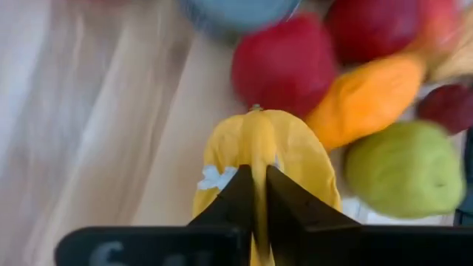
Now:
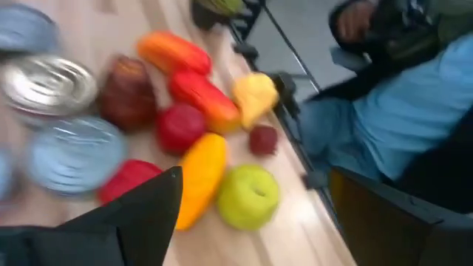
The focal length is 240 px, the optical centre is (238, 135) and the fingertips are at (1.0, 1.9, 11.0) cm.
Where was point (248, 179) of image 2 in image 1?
[435, 153]
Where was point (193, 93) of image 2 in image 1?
out of view
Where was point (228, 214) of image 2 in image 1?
[367, 176]
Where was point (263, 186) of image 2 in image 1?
[445, 174]
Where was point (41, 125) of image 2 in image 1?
out of view
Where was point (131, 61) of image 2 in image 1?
out of view
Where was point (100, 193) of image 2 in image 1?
[244, 41]
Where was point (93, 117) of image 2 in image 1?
out of view
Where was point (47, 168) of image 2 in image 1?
out of view
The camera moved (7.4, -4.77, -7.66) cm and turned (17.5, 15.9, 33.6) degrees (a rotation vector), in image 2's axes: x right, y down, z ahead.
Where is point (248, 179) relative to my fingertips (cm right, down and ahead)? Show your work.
Match in image 1: (435, 153)
Lens distortion: small
Corrected for the turn = (435, 153) rotated by (-17.5, -15.9, -33.6) degrees = (346, 137)
Shift in x = 346 − 248 = 98 px
Pixels from centre = 346 − 238 = 108 px
Depth = (focal length × move right − pixels from centre × move ahead) / shift = (240 × 7.4 − 108 × (-7.66)) / 98 = (1776 − (-827.28)) / 98 = 2603.28 / 98 = 26.6 cm
Right of the camera = (x − centre x) × depth / focal length = (248 − 238) × 26.6 / 240 = 1.1 cm
Down from the camera = (y − centre y) × depth / focal length = (179 − 135) × 26.6 / 240 = 4.9 cm
Offset = (right, down, depth) − fingertips = (1.1, 4.9, 26.6) − (1.0, 1.9, 11.0) = (0.1, 3.0, 15.6) cm
Would closing now pinch that exact spot? no
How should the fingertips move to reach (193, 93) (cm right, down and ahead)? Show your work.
Match in image 1: out of view, so can't triangulate
Estimated depth ≈ 32.1 cm
Right of the camera = (x − centre x) × depth / focal length = (193 − 238) × 32.1 / 240 = -6.0 cm
Down from the camera = (y − centre y) × depth / focal length = (93 − 135) × 32.1 / 240 = -5.6 cm
Offset = (right, down, depth) − fingertips = (-6.0, -5.6, 32.1) − (1.0, 1.9, 11.0) = (-7.0, -7.5, 21.1) cm
Would closing now pinch that exact spot? no
